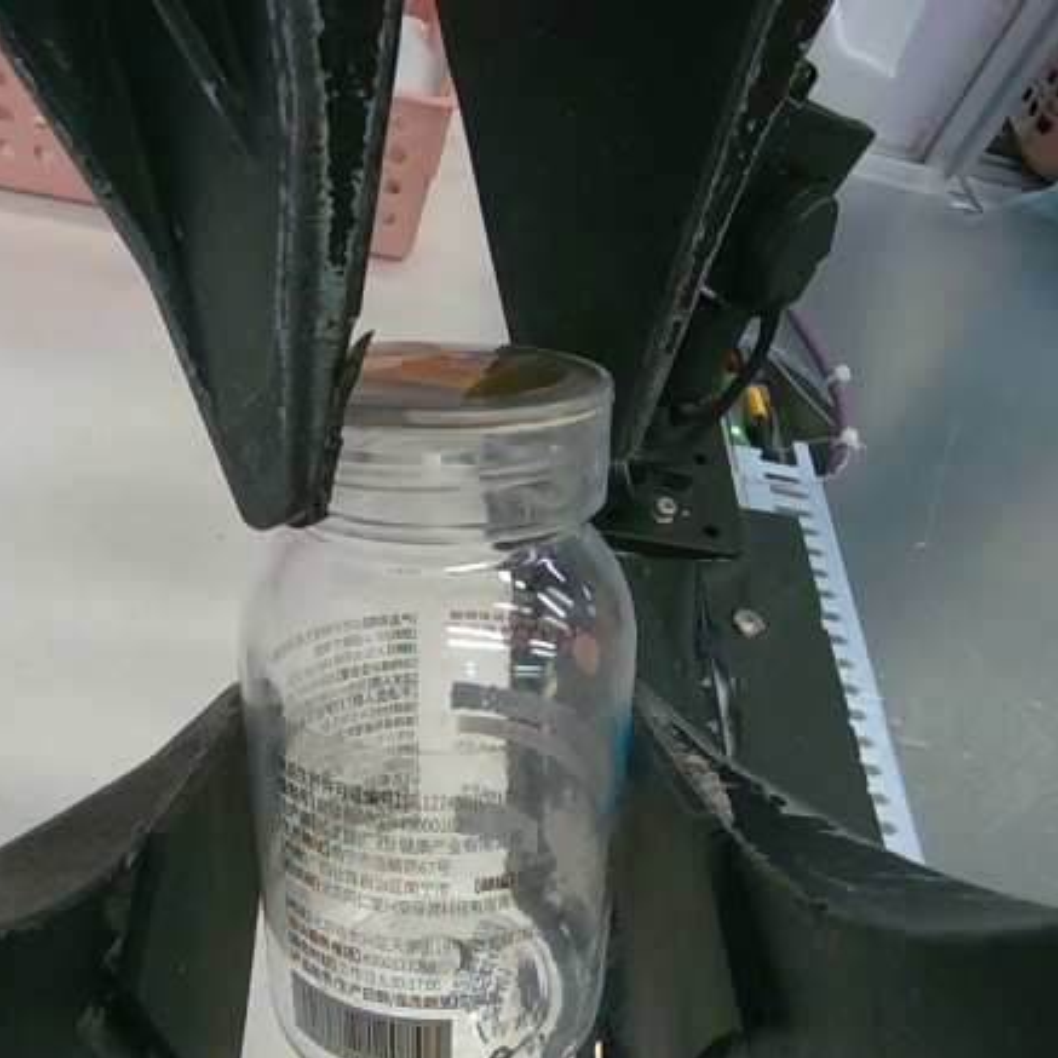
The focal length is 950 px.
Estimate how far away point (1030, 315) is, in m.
0.542
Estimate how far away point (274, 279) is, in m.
0.076
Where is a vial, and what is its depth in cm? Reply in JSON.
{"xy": [437, 640], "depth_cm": 9.7}
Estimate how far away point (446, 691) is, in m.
0.099
